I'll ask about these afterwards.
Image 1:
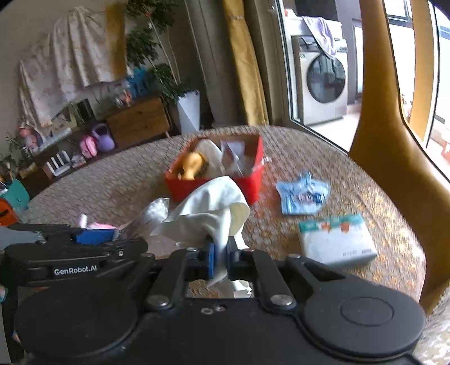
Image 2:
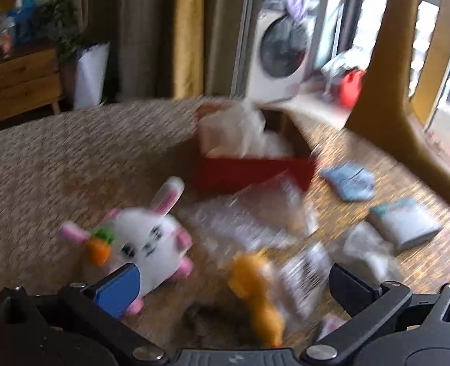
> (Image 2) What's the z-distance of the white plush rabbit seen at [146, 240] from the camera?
It's 255 mm away.
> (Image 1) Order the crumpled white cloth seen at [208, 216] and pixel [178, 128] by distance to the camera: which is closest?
The closer one is the crumpled white cloth seen at [208, 216].
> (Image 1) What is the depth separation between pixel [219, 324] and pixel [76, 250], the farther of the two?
Just about 62 mm.
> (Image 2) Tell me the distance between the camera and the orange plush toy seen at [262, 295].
Maybe 275 mm.
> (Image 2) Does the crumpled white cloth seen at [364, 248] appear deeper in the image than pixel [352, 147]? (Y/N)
N
